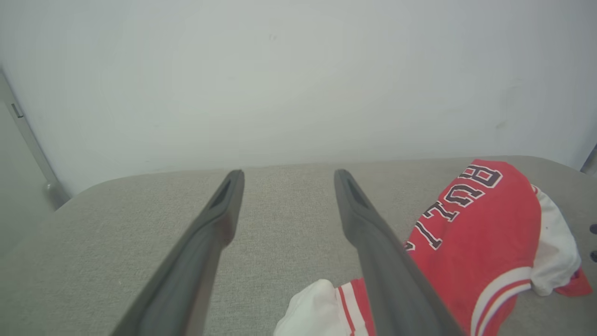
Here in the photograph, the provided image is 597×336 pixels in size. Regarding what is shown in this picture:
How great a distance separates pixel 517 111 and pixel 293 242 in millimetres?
879

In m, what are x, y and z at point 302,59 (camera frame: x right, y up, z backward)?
(0.015, 0.254, -0.562)

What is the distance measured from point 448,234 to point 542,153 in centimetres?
96.7

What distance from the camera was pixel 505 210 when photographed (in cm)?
21.2

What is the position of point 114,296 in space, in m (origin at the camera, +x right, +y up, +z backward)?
(-0.185, -0.137, -0.221)

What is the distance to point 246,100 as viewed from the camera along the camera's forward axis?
59.0 centimetres

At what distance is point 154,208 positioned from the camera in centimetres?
34.5

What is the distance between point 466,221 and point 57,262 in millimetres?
465

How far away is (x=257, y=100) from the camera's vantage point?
0.594 meters

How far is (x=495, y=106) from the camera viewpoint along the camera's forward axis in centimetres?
68.7

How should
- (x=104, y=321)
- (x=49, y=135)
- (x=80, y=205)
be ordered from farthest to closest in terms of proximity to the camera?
(x=49, y=135), (x=80, y=205), (x=104, y=321)

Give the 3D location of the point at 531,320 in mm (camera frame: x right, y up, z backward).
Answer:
(227, -155, -200)

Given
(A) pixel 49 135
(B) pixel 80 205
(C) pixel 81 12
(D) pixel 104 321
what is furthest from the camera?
(A) pixel 49 135

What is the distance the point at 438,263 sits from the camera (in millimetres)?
204

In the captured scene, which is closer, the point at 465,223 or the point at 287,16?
the point at 465,223

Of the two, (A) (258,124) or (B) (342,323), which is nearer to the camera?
(B) (342,323)

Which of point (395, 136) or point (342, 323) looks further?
point (395, 136)

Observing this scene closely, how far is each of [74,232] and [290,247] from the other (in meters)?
0.307

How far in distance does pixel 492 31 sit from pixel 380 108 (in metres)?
0.365

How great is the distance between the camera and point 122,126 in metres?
0.580

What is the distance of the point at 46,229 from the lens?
315mm

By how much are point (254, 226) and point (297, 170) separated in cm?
17.6

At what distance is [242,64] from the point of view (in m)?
0.551
